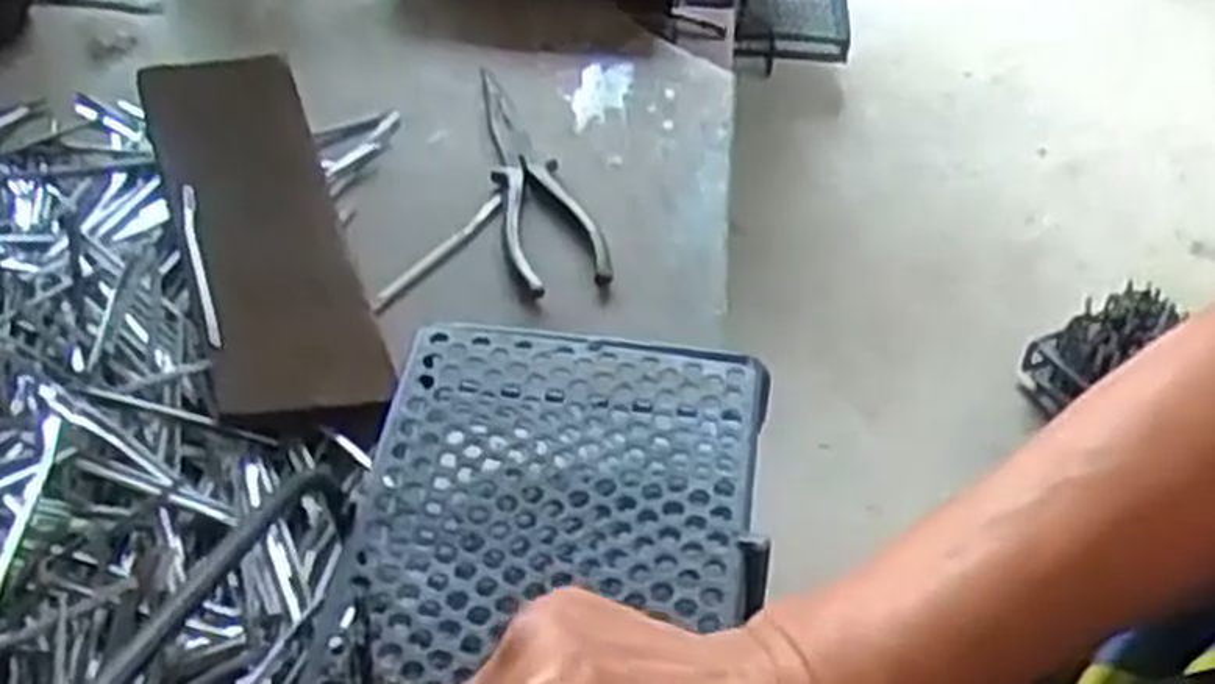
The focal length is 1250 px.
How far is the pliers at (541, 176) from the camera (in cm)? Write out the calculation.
Edges: (480, 68), (612, 280)
Real size across the line of sight: about 14.0 cm
Size in pixels = sqrt((612 - 480)^2 + (280 - 68)^2) = 250 px
Depth = focal length * real size / size in pixels = 1250 * 14.0 / 250 = 70.0 cm
